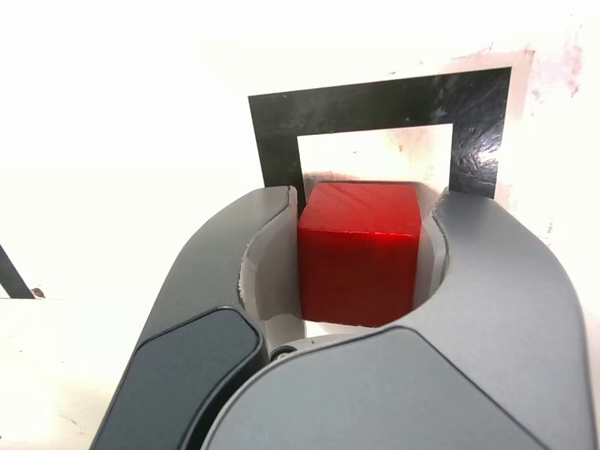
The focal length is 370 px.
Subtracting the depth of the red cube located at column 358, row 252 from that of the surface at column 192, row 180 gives 5.6 cm.
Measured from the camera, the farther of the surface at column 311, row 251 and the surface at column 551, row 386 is the surface at column 311, row 251.
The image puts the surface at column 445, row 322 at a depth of 6.4 cm.
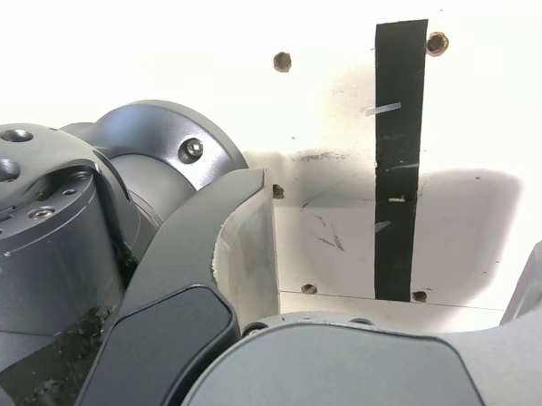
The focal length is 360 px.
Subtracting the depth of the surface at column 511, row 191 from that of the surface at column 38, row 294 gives -6.8 cm.
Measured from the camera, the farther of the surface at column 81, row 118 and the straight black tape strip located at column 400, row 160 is the surface at column 81, row 118.
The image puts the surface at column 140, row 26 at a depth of 17.3 cm.
